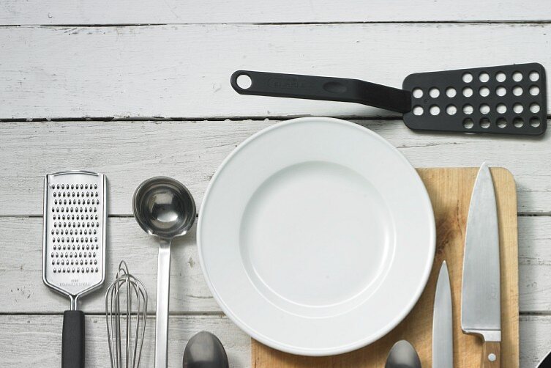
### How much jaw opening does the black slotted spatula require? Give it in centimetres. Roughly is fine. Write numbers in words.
Six centimetres

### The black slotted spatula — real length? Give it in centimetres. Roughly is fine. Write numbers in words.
Thirty-two centimetres

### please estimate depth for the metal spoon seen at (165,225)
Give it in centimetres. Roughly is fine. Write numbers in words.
Ninety-one centimetres

